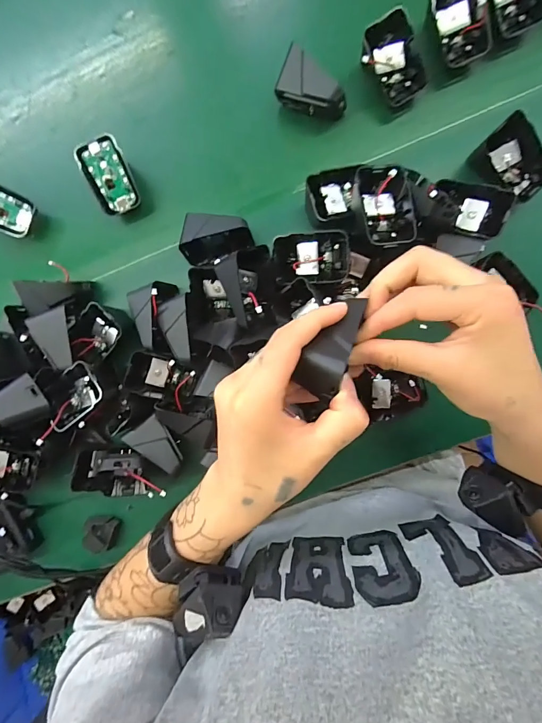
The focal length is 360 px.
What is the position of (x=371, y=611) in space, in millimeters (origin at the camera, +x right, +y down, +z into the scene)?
(60, 150, 216)

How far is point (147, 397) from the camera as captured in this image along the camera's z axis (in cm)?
36.2

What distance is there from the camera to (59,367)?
34.8 centimetres

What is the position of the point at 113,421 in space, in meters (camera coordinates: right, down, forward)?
(-0.160, 0.061, 0.367)

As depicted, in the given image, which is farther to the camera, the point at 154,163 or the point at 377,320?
the point at 154,163

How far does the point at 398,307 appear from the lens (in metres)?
0.213

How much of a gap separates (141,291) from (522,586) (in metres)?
0.375

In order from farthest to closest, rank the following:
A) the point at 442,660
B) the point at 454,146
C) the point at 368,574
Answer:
the point at 454,146 > the point at 368,574 > the point at 442,660

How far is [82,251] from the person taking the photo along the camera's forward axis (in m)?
0.404

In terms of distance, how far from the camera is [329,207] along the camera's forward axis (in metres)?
0.343

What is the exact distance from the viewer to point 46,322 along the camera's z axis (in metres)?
0.348

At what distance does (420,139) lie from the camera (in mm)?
364

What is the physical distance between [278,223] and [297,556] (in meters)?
0.304

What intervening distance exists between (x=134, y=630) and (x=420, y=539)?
22.4 cm

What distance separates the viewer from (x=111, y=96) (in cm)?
39.1

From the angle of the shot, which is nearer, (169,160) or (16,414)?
(16,414)

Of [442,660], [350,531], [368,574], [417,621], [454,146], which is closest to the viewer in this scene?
[442,660]

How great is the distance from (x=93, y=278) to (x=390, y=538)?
38.3 cm

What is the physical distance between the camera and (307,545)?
0.290 metres

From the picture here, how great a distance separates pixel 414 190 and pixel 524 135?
12.0 centimetres

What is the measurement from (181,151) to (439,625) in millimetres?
467

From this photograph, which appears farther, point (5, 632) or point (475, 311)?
point (5, 632)

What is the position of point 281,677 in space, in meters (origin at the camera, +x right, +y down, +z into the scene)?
(0.005, 0.164, 0.188)
